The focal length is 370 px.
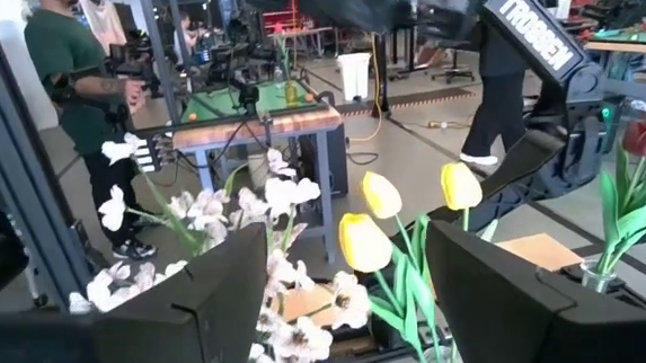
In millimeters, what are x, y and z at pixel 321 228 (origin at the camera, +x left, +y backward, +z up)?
(9, -2012, -255)

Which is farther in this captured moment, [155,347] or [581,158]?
[581,158]

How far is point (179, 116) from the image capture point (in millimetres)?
1796

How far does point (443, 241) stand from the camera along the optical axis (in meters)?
0.09

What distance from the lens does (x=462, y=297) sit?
0.279ft

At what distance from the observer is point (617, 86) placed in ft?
9.33

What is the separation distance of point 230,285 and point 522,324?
0.05 meters

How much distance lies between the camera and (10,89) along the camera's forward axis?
0.957 feet

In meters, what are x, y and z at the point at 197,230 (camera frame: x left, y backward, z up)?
(0.104, -0.300, -0.041)

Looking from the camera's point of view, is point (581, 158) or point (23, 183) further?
point (581, 158)

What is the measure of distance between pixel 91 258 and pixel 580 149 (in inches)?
20.14

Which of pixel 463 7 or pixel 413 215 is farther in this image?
pixel 413 215

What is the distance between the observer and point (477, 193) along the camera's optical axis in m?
0.35

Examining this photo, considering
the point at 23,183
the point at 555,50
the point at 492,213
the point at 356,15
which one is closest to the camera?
the point at 356,15

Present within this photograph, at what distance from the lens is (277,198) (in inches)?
8.54

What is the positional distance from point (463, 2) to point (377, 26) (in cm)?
6.8

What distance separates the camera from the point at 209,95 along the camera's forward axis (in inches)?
79.05

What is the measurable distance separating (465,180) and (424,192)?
230.0cm

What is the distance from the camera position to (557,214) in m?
2.25

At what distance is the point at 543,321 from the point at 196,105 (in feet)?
6.62

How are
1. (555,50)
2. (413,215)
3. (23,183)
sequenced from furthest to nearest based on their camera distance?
1. (413,215)
2. (555,50)
3. (23,183)

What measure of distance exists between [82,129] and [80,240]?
1517 millimetres

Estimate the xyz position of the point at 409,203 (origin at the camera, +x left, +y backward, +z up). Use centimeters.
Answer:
(-56.9, -244.8, -14.4)
